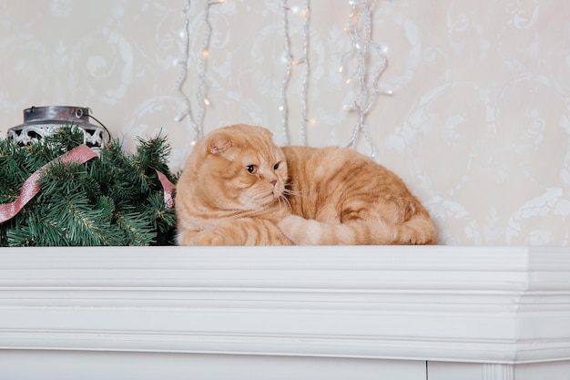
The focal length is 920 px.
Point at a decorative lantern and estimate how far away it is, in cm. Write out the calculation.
Position in the image: (55, 121)
Edge pixels: (8, 129), (106, 128)
Apparent span = √((106 - 8)² + (129 - 128)²) = 98 px
Physical span ≈ 15.0 cm
Depth = focal length × physical span / apparent span = 920 × 15.0 / 98 = 140.8 cm
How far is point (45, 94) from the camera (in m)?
1.617
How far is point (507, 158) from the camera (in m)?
1.408
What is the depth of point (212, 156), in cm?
130.3
